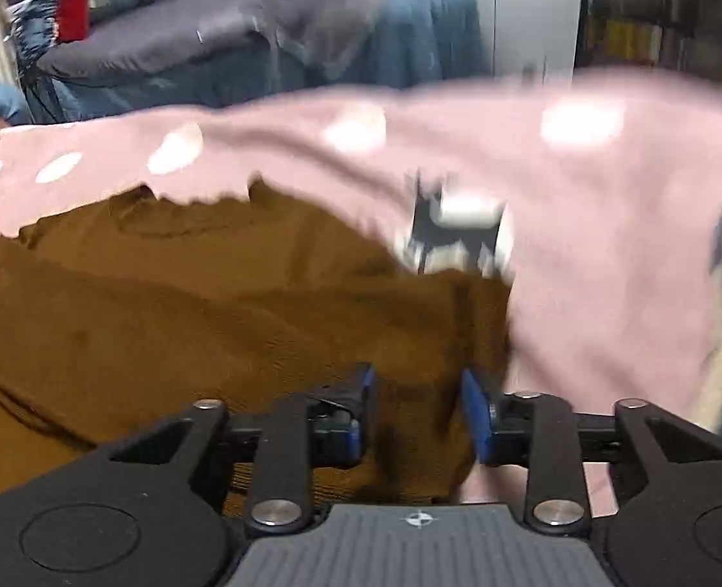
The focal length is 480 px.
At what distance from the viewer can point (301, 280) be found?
0.24m

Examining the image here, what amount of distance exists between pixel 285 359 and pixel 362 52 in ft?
2.41

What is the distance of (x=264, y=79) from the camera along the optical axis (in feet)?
2.66

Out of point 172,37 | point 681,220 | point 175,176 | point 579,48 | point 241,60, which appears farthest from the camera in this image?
point 172,37

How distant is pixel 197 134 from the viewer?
44.8cm

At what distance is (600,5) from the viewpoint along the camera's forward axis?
0.60 metres

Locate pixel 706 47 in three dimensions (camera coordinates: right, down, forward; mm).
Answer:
(516, -369, 519)

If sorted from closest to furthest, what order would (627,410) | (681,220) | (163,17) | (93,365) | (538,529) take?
1. (538,529)
2. (627,410)
3. (681,220)
4. (93,365)
5. (163,17)

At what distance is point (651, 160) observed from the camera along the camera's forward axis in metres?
0.24

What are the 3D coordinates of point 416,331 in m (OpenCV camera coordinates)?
(0.023, 0.016, 0.196)

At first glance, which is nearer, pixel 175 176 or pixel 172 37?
pixel 175 176

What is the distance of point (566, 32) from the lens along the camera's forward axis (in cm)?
103.4

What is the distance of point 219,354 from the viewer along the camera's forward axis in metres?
0.21

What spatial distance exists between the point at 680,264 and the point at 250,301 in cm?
20.8

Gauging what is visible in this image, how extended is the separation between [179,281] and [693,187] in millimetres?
295

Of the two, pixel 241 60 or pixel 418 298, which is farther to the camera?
pixel 241 60

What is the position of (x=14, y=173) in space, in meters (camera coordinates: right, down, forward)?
(-0.471, -0.144, 0.506)

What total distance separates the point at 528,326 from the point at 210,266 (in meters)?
0.19

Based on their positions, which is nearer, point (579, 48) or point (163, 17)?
point (579, 48)

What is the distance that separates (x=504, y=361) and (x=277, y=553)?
5.92 inches

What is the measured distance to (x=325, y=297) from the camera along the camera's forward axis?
222 millimetres

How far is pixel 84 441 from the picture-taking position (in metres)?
0.20

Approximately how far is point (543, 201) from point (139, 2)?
212.6 cm
